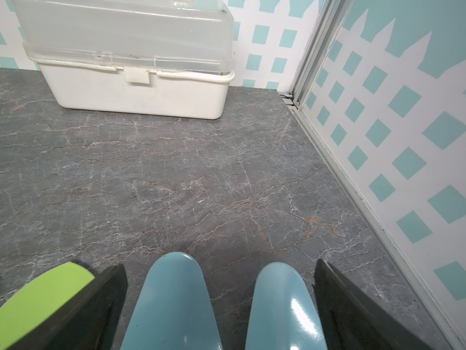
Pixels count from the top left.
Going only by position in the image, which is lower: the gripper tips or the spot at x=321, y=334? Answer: the spot at x=321, y=334
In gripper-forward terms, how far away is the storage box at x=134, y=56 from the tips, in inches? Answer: 8.8 inches
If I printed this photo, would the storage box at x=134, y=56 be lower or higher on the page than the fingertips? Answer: higher
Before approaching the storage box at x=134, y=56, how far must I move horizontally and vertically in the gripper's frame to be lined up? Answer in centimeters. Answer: 10.8 centimeters to the left, then 9.7 centimeters up
